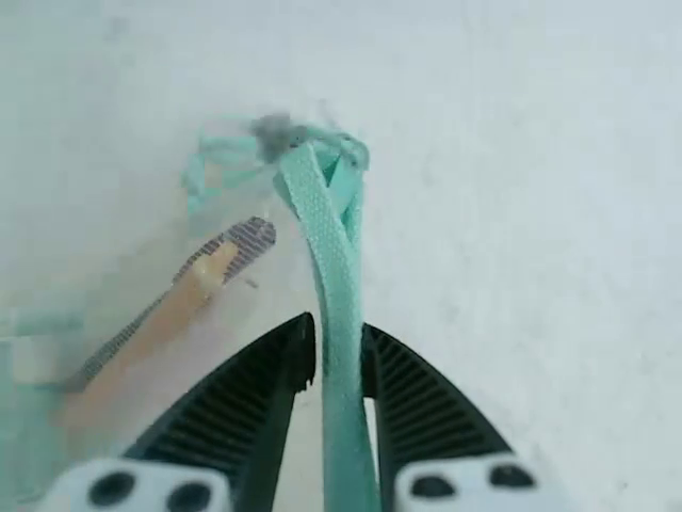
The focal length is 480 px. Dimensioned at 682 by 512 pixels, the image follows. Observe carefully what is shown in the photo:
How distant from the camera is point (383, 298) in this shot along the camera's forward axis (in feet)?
0.802

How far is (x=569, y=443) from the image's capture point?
0.232m

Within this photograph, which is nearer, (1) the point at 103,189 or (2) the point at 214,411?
(2) the point at 214,411

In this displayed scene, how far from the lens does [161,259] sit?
25.4 centimetres

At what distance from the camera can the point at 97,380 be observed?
0.809 ft

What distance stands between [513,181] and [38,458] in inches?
11.00

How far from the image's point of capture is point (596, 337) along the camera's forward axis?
0.236 metres

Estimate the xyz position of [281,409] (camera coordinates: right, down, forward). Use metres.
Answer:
(-0.015, 0.033, 0.105)

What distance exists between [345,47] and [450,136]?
0.074 m

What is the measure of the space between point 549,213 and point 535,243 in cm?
1.7

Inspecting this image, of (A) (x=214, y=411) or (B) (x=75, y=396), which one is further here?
(B) (x=75, y=396)

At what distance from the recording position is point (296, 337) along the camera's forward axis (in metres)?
0.124

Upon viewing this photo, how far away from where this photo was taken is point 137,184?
25.9cm

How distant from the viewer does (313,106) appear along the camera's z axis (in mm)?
257

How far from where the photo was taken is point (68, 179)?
0.262 metres

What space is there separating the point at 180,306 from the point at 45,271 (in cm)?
8.1

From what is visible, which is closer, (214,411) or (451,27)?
(214,411)

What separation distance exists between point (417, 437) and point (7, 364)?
257mm

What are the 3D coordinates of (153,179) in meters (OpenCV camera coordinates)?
(-0.106, -0.041, 0.259)

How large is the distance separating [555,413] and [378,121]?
171mm

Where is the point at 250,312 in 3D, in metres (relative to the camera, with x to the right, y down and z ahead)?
(-0.052, 0.029, 0.248)
